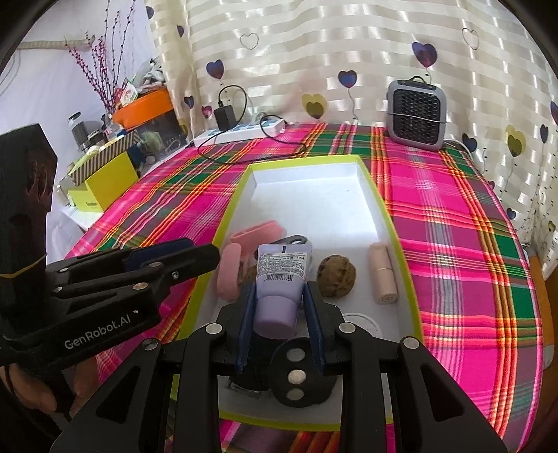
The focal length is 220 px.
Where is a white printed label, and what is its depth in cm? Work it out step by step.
Location: (270, 263)
Edge pixels: (257, 263), (305, 266)
Span in the image = √((305 - 257)² + (266 - 263)²) = 48 px
Actual span ≈ 3.0 cm
Depth = focal length · actual span / span in the image = 220 · 3.0 / 48 = 13.8 cm
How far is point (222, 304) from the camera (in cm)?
16.8
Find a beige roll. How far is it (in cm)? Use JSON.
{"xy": [384, 286], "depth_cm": 13.8}
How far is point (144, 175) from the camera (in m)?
0.49
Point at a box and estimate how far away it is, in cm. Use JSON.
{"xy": [101, 189], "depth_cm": 38.2}
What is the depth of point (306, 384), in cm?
10.1
